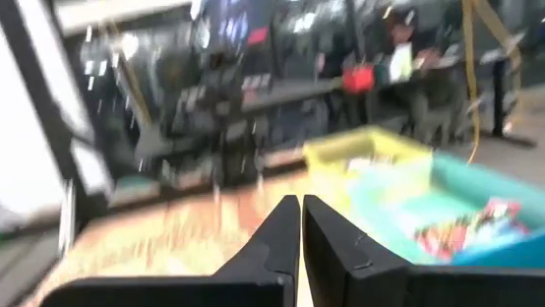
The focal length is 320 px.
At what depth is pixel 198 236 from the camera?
23.20 inches

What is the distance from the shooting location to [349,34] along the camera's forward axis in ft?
10.651

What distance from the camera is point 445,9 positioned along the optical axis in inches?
127.19

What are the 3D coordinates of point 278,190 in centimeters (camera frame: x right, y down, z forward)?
(1.4, 8.3, 72.8)

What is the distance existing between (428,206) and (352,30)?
10.038ft

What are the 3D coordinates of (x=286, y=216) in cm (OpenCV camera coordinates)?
(0.4, 1.7, 8.5)

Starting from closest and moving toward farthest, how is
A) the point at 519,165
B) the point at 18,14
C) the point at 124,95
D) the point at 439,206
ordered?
the point at 439,206
the point at 18,14
the point at 519,165
the point at 124,95

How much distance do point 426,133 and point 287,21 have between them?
1.742m

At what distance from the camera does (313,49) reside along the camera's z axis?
3.270m

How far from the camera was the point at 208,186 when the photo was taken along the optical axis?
0.777 m

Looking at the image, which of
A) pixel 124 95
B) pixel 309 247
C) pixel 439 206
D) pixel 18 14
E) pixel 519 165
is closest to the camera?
pixel 309 247

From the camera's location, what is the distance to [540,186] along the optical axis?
77.49 inches

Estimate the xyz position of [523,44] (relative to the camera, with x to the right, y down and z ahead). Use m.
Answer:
(2.968, -1.286, 3.755)

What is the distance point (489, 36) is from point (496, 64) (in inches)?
25.05

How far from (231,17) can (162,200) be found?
0.953 m

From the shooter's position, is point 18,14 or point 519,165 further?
point 519,165

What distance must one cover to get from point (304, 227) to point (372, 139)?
0.755 meters

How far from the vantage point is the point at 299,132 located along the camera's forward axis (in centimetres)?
348.8

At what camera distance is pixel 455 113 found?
300.8 centimetres

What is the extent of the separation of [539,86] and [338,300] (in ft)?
16.704

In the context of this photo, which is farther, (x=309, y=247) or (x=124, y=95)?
(x=124, y=95)

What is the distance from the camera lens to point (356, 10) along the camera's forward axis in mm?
3190
